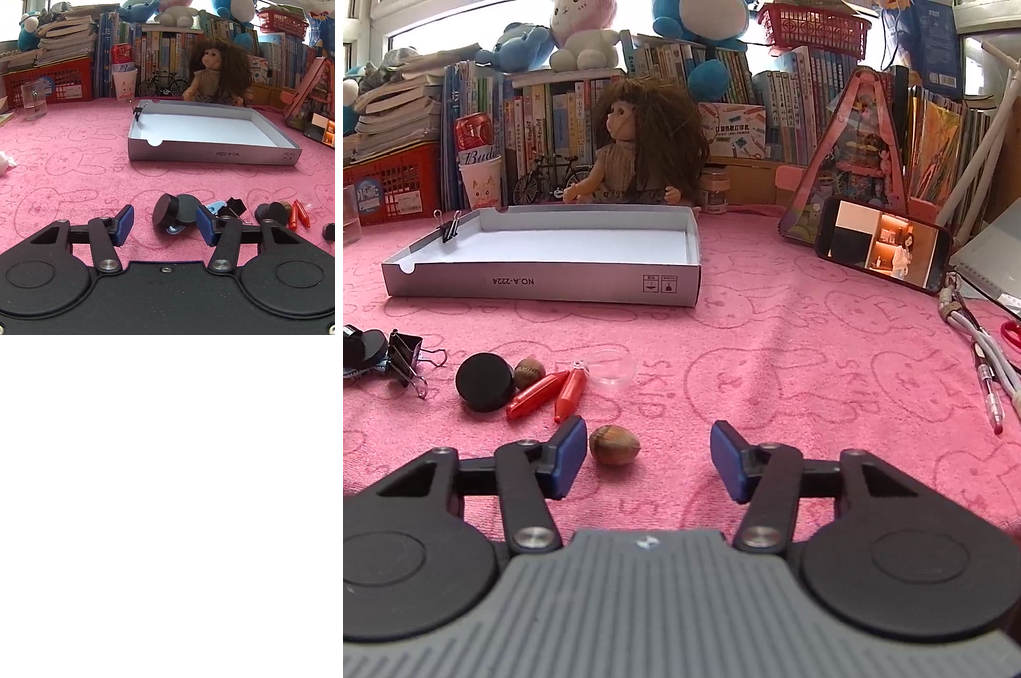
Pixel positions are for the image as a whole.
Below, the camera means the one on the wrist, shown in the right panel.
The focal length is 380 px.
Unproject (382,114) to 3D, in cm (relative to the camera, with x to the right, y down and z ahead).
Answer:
(-56.9, -43.8, 48.7)

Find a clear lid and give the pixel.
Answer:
[612, 367]

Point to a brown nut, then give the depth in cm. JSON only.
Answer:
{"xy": [615, 444], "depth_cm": 16.5}

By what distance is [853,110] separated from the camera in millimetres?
376

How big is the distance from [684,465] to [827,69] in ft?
2.33

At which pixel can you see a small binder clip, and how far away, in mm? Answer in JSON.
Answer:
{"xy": [449, 230], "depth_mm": 396}

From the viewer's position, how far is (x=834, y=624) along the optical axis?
38 mm

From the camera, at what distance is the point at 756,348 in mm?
263

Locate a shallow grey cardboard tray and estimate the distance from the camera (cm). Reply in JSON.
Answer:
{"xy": [539, 287], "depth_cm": 29.7}

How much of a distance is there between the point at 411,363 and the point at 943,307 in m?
0.45

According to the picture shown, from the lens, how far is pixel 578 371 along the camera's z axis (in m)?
0.21

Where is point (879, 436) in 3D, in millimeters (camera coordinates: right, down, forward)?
(111, 54, 192)

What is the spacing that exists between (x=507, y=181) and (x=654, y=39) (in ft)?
1.27

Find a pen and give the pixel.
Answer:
[991, 389]

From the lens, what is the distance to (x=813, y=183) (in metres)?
0.45

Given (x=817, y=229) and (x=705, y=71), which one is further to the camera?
(x=705, y=71)

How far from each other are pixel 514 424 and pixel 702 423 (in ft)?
0.32

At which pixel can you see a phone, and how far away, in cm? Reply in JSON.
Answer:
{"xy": [884, 247], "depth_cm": 40.4}

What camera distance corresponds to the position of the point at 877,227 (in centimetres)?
40.6

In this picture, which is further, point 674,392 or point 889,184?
point 889,184

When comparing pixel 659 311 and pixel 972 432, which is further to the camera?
pixel 659 311

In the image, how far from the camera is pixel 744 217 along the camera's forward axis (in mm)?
599

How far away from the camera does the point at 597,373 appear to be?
0.758 feet
